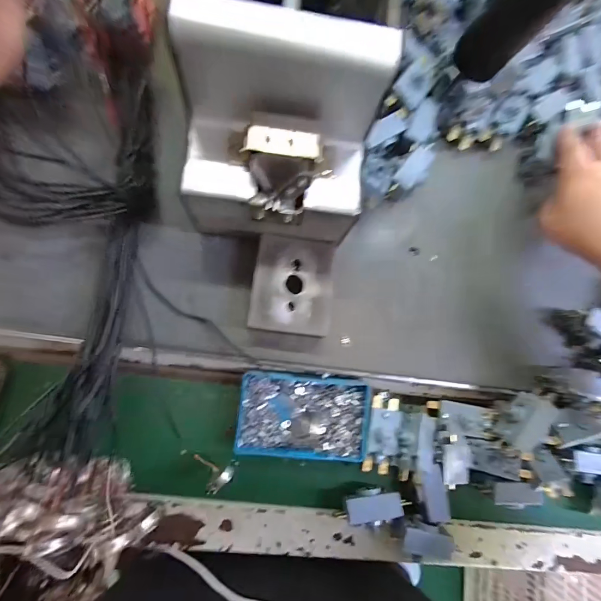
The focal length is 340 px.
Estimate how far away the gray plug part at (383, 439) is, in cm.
30.4
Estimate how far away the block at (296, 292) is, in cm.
29.8
